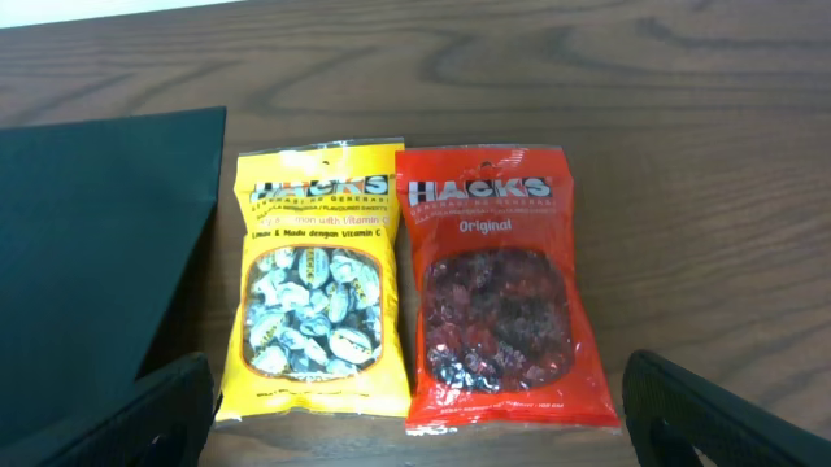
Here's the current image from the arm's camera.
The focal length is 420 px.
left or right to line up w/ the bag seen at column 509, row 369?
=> Right.
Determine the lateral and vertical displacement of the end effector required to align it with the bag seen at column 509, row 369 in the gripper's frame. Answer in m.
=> Right 0.05 metres; down 0.09 metres.
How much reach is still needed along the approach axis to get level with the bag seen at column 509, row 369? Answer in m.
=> 0.10 metres.
